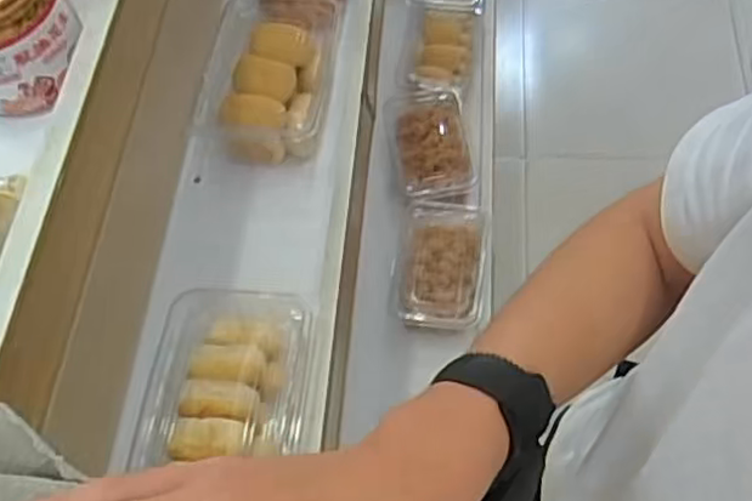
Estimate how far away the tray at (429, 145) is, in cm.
129.8
